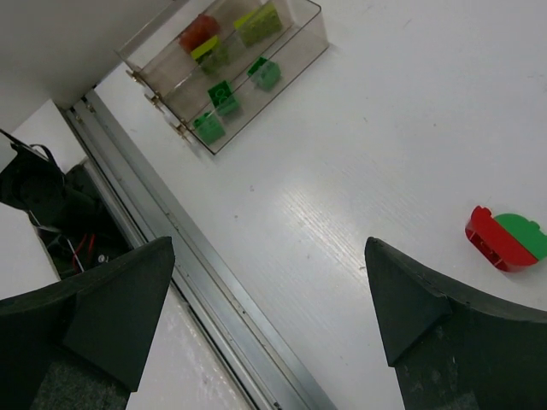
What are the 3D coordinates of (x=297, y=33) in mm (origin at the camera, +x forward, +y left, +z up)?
(411, -21, 208)

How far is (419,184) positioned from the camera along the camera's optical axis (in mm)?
353

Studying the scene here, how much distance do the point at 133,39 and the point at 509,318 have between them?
0.689m

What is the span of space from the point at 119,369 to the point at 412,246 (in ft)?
0.966

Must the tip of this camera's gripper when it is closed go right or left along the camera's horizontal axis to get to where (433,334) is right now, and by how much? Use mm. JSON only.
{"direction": "right", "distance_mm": 44}

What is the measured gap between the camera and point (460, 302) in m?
0.077

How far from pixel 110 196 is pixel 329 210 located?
32.2cm

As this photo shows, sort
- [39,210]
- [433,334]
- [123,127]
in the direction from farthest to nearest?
[123,127], [39,210], [433,334]

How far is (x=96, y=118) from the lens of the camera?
582 mm

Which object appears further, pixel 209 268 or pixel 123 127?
pixel 123 127

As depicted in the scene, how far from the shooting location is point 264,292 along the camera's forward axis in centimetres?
36.5

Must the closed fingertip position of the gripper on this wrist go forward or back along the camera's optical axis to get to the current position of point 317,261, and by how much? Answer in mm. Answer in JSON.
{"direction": "forward", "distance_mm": 209}

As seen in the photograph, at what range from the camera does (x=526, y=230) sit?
0.280 m

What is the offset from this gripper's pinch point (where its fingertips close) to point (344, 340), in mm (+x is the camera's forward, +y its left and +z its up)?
(173, -67, -114)

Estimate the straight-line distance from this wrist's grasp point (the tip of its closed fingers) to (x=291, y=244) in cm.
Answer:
22.8

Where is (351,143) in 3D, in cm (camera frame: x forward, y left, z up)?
(39.7, -8.4, 7.0)

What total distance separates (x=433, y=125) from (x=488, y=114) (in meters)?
0.056

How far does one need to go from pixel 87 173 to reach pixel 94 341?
495 mm

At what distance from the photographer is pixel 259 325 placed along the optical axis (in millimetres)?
357

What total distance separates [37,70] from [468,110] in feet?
2.209

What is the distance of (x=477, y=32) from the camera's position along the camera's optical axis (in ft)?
1.306

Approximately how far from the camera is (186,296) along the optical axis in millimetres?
399

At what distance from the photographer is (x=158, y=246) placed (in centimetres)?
13.3

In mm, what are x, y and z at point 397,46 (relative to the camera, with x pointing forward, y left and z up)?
(426, -150, 200)

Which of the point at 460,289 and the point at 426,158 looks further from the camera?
the point at 426,158

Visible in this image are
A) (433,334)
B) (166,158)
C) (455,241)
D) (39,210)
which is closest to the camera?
(433,334)
